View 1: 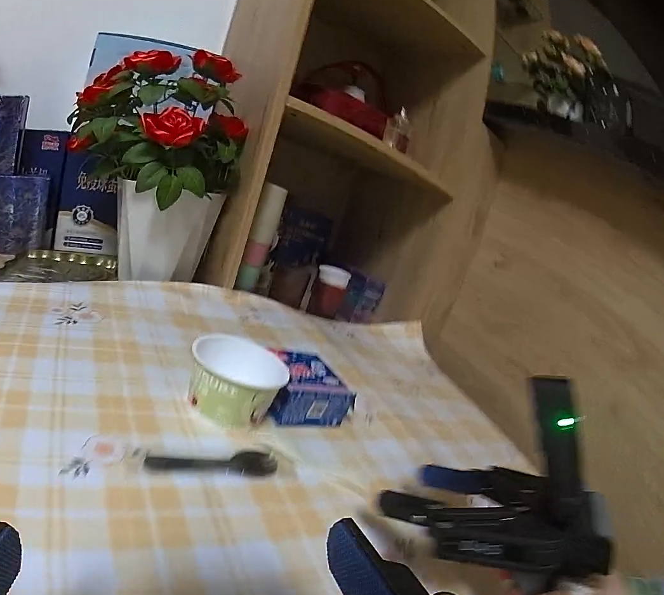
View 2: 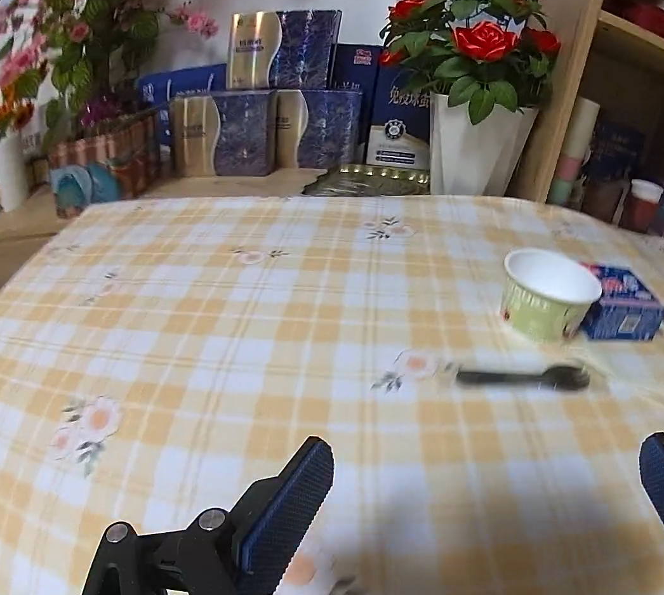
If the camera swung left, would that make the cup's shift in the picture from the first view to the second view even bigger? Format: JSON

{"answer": "yes"}

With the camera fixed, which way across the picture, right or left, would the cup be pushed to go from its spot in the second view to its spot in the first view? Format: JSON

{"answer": "left"}

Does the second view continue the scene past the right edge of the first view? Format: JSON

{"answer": "no"}

